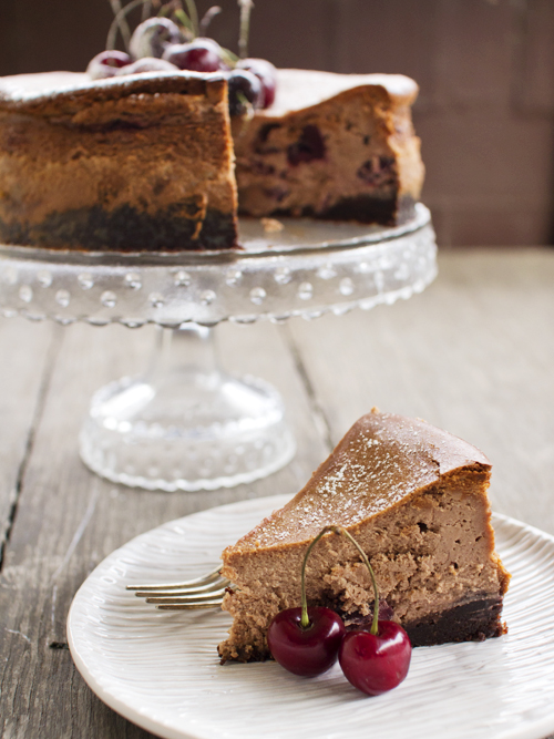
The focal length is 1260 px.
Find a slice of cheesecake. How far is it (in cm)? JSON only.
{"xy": [396, 533], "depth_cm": 43.2}
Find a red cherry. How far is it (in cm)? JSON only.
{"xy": [306, 640], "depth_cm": 40.4}
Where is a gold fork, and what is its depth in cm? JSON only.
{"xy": [185, 593], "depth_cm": 45.1}
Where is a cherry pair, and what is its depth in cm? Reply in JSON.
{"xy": [331, 639], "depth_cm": 40.6}
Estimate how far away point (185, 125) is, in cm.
51.6
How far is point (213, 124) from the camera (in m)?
0.519
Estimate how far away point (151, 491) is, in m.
0.588
